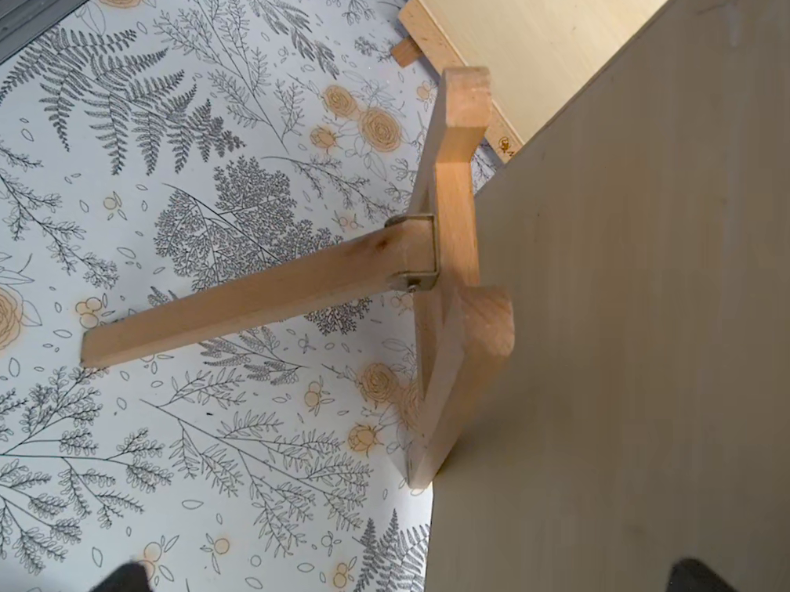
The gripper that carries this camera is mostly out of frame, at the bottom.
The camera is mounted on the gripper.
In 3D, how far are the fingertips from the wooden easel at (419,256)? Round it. About 11 cm from the wooden easel at (419,256).
